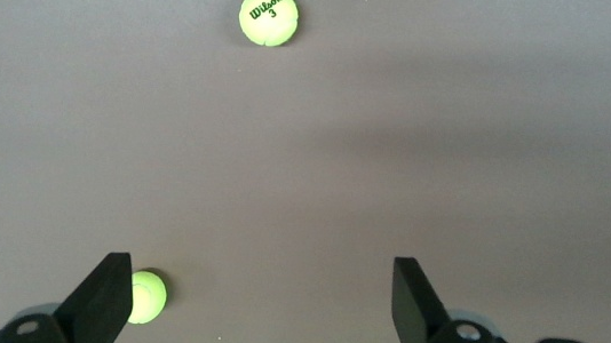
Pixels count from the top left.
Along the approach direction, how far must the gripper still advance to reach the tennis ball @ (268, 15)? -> Approximately 34.5 cm
